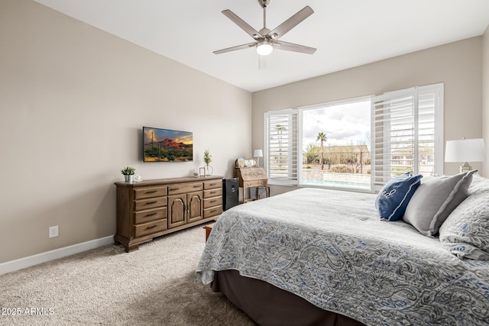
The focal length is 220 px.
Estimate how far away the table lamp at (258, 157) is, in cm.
519.5
